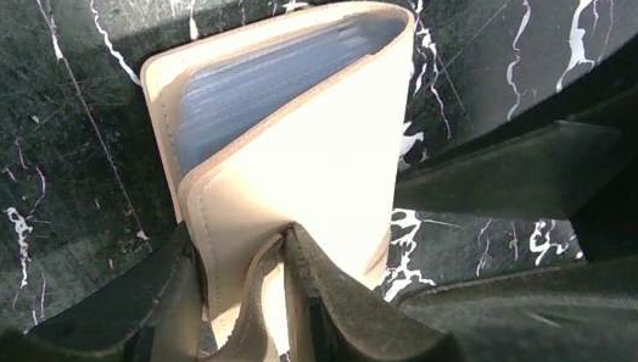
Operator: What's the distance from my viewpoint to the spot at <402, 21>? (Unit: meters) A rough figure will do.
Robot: Roughly 0.14 meters.
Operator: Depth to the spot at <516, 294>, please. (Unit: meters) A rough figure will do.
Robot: Roughly 0.16 meters.
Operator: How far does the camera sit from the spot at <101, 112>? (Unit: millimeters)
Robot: Roughly 126 millimeters.
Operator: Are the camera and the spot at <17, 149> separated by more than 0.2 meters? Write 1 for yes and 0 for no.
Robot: 0
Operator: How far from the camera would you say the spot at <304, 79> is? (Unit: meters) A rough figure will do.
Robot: Roughly 0.13 meters.
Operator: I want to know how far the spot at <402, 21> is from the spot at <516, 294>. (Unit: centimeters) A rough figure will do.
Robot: Roughly 8 centimeters.
